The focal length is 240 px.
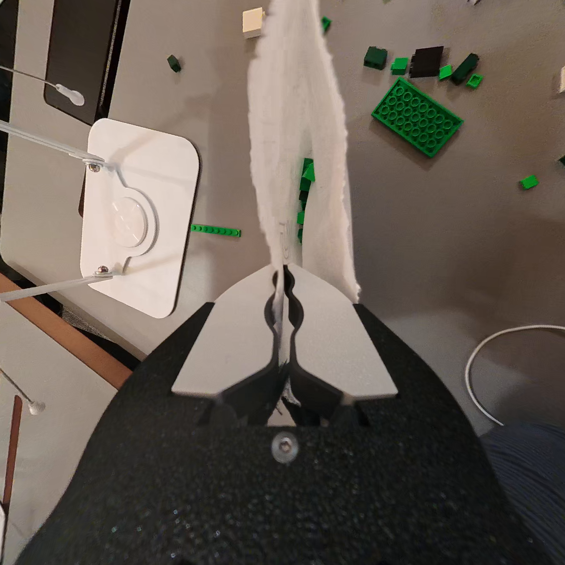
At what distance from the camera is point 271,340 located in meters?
0.079

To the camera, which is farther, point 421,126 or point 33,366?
point 33,366

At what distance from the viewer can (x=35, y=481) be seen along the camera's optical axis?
1.370 feet

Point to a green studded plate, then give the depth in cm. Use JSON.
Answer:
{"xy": [417, 117], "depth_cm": 19.8}

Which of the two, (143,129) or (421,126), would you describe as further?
(143,129)

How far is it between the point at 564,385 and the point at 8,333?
673mm

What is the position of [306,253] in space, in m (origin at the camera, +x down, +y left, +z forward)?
(-0.017, -0.014, 0.140)

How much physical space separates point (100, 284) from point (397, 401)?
1.336 feet

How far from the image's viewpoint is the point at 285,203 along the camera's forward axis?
116 millimetres

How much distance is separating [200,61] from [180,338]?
0.306 metres

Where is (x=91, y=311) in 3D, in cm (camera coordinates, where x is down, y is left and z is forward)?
(4.4, 29.4, 36.4)

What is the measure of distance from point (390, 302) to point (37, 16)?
1.800ft

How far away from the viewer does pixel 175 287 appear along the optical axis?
30.5 cm

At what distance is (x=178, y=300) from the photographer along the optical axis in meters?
0.311

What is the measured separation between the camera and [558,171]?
0.181 metres

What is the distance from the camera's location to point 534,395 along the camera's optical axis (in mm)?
209

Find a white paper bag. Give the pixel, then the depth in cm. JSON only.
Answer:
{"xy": [293, 128], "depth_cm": 10.7}

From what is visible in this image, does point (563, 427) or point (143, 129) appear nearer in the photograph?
point (563, 427)

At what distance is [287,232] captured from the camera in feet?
0.494
